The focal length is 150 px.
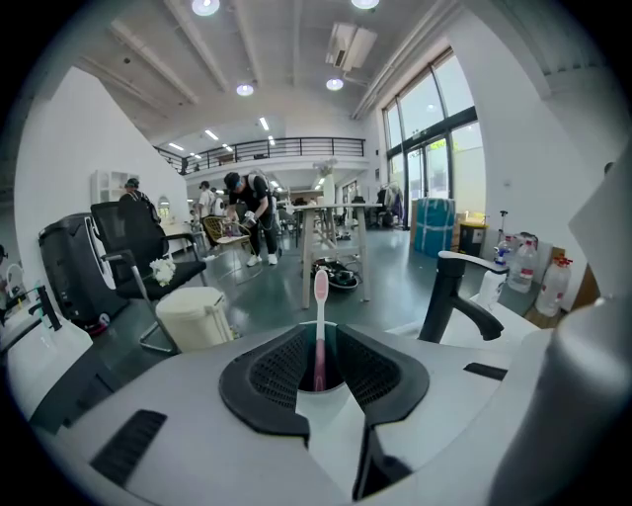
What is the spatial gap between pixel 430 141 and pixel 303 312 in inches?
171.13

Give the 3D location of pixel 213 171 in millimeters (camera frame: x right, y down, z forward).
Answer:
(-4010, -3050, 4554)

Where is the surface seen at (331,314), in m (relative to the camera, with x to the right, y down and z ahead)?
(0.083, 0.454, 1.028)

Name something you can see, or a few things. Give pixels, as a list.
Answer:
- pink toothbrush (320, 305)

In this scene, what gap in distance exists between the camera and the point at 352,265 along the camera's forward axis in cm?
191.2

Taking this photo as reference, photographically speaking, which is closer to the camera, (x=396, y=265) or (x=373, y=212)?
(x=396, y=265)

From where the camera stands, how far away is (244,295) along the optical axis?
1.283 m

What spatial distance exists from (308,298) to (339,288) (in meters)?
0.363

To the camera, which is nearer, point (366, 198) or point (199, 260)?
point (199, 260)

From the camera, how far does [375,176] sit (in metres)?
4.730

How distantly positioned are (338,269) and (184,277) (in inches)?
52.20

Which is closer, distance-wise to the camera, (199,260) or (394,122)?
(199,260)

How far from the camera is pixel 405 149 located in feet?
10.909

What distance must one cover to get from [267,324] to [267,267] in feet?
3.623

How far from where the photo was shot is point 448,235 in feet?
5.947

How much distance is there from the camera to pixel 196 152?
185.61 inches

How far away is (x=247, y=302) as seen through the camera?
1181 millimetres

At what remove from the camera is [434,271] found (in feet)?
5.027
